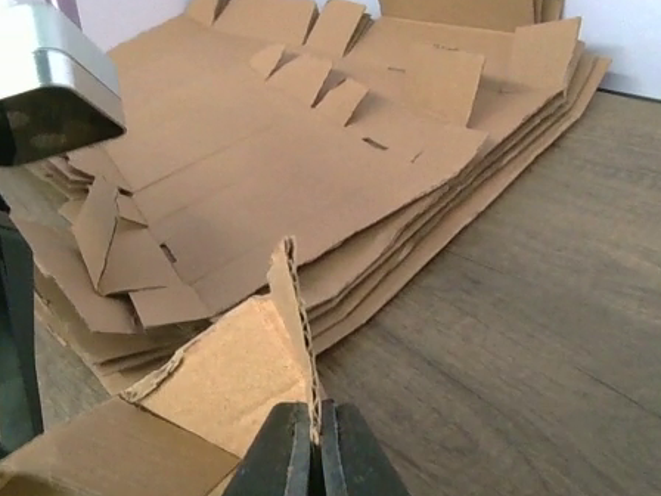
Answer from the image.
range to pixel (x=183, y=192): 448 millimetres.
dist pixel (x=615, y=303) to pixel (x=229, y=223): 246 millimetres.
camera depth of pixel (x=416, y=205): 363 millimetres.
